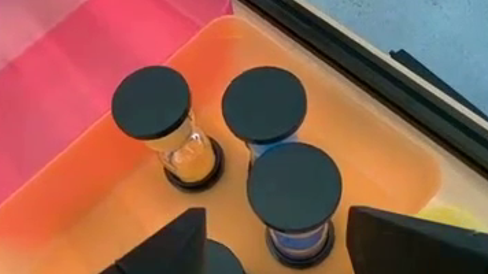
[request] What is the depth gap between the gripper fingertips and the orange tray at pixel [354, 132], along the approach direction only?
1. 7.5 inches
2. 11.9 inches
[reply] 1
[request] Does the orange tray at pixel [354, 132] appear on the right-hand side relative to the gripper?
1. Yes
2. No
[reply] 1
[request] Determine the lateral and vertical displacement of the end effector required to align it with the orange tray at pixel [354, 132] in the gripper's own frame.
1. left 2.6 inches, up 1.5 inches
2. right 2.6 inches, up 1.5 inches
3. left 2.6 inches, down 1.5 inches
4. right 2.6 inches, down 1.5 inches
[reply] 4
